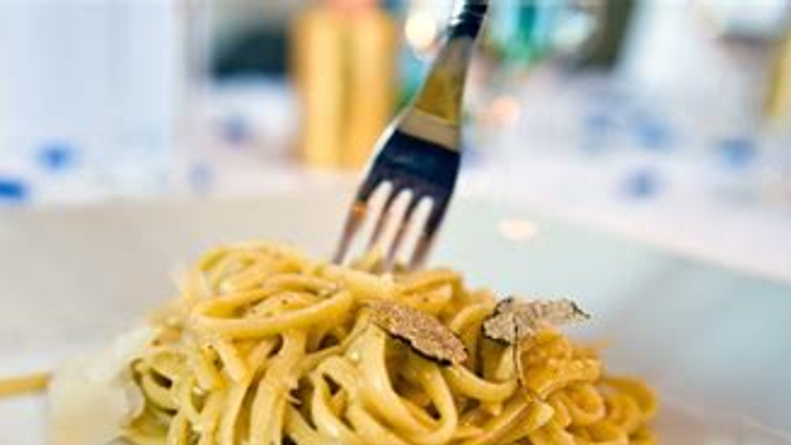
- Depth-wise, the tagliolini pasta located at x=364, y=412 or the fork tine located at x=354, y=216: which comes first?
- the tagliolini pasta
- I'd like the distance from the camera to the shaved truffle slice located at x=528, y=318.
- 14.6 in
- What would you say the width of the fork tine located at x=354, y=216 is?
- 0.2 in
